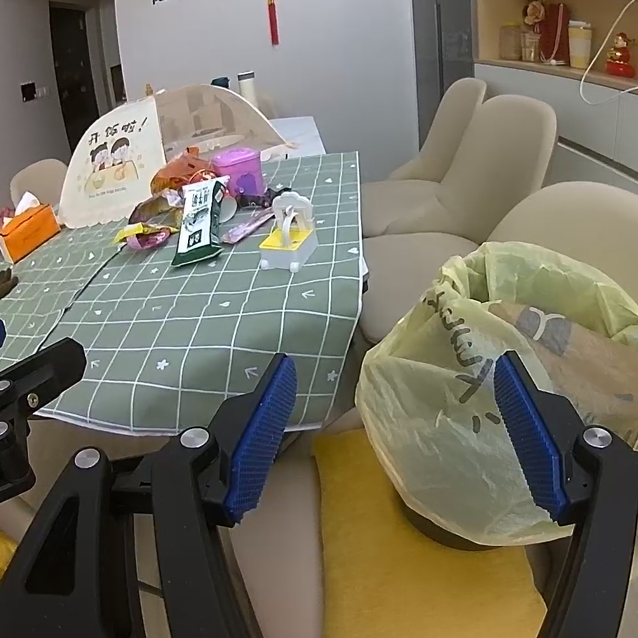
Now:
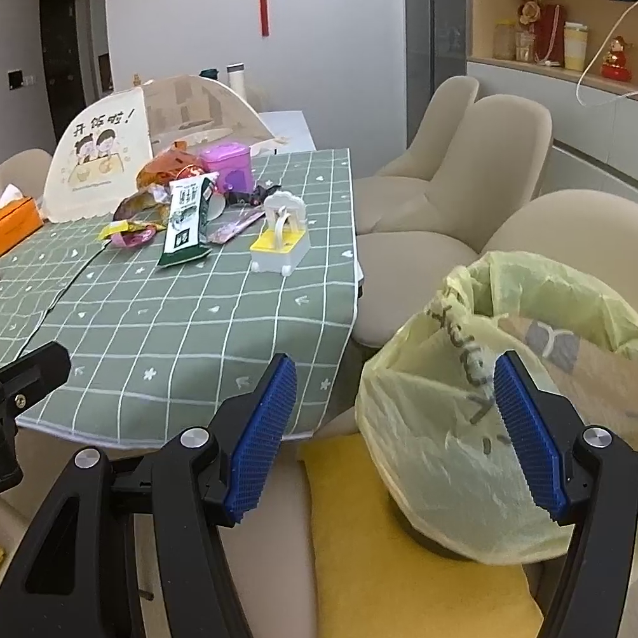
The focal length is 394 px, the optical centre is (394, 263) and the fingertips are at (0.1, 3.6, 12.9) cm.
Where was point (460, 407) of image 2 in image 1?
[450, 387]
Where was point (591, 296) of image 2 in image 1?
[586, 283]
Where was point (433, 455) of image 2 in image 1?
[426, 435]
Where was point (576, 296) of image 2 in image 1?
[572, 284]
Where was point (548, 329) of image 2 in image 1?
[539, 313]
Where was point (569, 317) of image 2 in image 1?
[565, 306]
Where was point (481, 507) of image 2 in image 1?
[472, 487]
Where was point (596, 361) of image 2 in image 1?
[589, 346]
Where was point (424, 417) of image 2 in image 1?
[419, 400]
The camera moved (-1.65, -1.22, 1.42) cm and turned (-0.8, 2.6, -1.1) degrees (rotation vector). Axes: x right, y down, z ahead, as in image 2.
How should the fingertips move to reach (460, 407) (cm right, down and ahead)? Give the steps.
Match in image 1: (450, 387)
Lens distortion: small
Without the rotation = (450, 387) rotated by (0.8, -2.6, 1.1) degrees = (429, 381)
Shift in x = 429 − 460 = -31 px
Pixels from centre = 429 − 394 = 35 px
Depth = (focal length × move right − pixels from centre × move ahead) / shift = (394 × (-1.65) − 35 × 1.42) / (-31) = (-650.1 − 49.7) / (-31) = -699.8 / (-31) = 22.6 cm
Right of the camera ≈ 4.0 cm
Down from the camera ≈ 8.8 cm
From the fingertips = (right, down, depth) − fingertips = (4.0, 8.8, 22.6) − (0.1, 3.6, 12.9) = (3.9, 5.2, 9.7) cm
Would closing now pinch that exact spot? no
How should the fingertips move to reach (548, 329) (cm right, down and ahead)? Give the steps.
Match in image 1: (539, 313)
Lens distortion: small
Without the rotation = (539, 313) rotated by (0.8, -2.6, 1.1) degrees = (518, 309)
Shift in x = 518 − 548 = -30 px
Pixels from centre = 518 − 394 = 124 px
Depth = (focal length × move right − pixels from centre × move ahead) / shift = (394 × (-1.65) − 124 × 1.42) / (-30) = (-650.1 − 176.08) / (-30) = -826.18 / (-30) = 27.5 cm
Right of the camera ≈ 11.5 cm
Down from the camera ≈ 4.9 cm
From the fingertips = (right, down, depth) − fingertips = (11.5, 4.9, 27.5) − (0.1, 3.6, 12.9) = (11.4, 1.3, 14.6) cm
Would closing now pinch that exact spot? no
